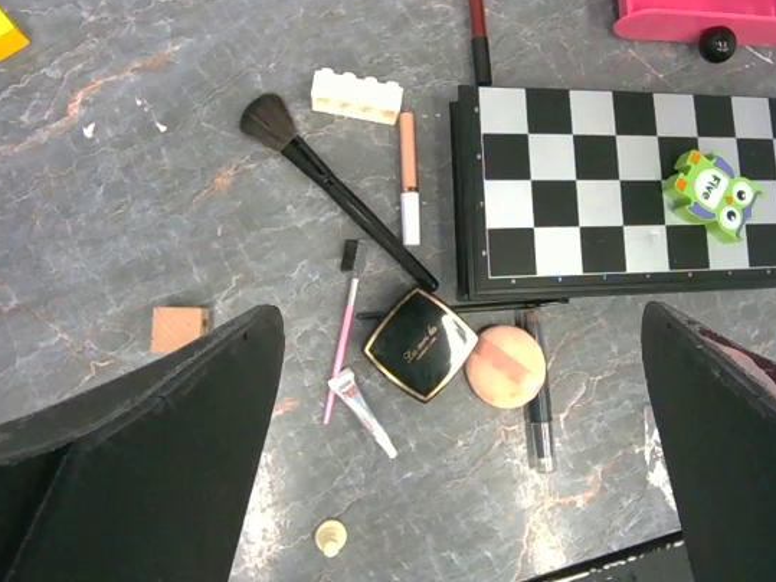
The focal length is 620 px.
- Sliding the camera sideways to centre the dark pencil near column 540, row 404, which way should it move, left or right?
- Right
- If the green owl toy and the thin pink pencil near column 343, row 345 were swept rightward together in the camera's view, which of the thin pink pencil near column 343, row 345 or the green owl toy would be at the back, liable to be bumped from behind?
- The thin pink pencil
- Laying a cloth over one half of the frame, left or right, which half leaves the green owl toy covered?
- Right
- If the image were cropped to keep only x < width / 2, would the round peach puff be cut out?
- Yes
- In a pixel editor, which arrow, left or right, would you hold to drag a marker placed on the round peach puff over to the thin pink pencil near column 343, row 345?
- Left
- If I slice the image with a vertical cut through the gripper, which piece, left or right, would not contain the dark pencil near column 540, row 404?
- Left
